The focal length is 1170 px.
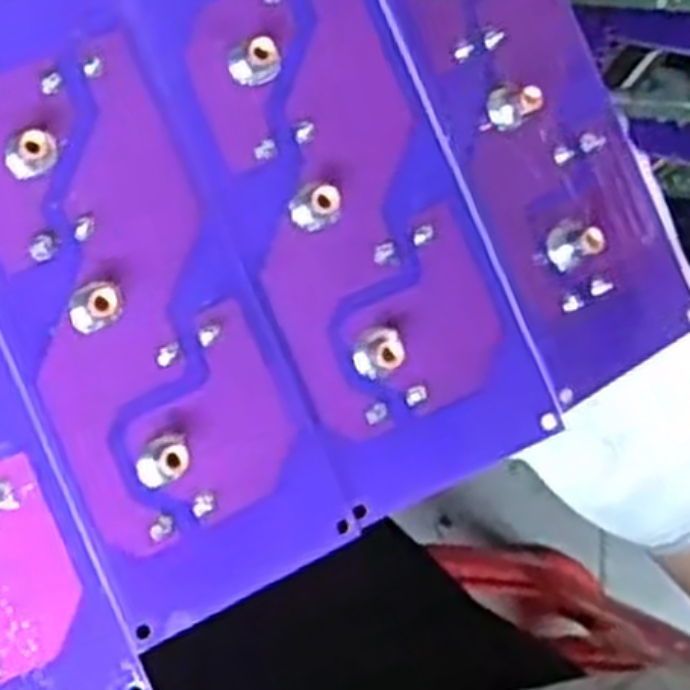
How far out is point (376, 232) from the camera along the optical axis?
0.263 metres

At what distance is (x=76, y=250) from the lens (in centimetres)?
24.2

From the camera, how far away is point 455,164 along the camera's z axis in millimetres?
267

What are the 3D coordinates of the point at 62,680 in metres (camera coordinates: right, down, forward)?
(-0.058, 0.069, 0.245)

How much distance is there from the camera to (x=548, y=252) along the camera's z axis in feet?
0.914

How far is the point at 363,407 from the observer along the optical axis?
0.262 metres

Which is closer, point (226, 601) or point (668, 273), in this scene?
point (226, 601)

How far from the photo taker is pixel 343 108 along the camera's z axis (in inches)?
10.28

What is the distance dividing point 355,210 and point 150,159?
0.156 feet

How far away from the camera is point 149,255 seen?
0.813ft

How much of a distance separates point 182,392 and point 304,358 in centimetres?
2.8

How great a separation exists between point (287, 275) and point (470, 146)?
2.07 inches

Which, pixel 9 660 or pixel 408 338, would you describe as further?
pixel 408 338

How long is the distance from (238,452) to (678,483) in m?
0.146

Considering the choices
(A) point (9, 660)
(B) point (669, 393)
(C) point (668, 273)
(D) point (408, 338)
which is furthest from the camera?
(B) point (669, 393)

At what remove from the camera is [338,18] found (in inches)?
10.26

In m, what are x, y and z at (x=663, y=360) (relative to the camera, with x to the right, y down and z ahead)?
(0.087, 0.003, 0.340)

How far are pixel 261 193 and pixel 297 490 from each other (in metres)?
0.065

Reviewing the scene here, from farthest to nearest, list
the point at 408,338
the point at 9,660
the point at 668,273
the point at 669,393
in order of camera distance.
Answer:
the point at 669,393 > the point at 668,273 > the point at 408,338 > the point at 9,660

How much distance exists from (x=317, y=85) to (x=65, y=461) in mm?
99

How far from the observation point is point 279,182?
0.257 m

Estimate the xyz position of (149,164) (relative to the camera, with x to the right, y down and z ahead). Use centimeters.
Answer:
(-4.2, -3.9, 24.8)

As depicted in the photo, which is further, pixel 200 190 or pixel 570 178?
pixel 570 178
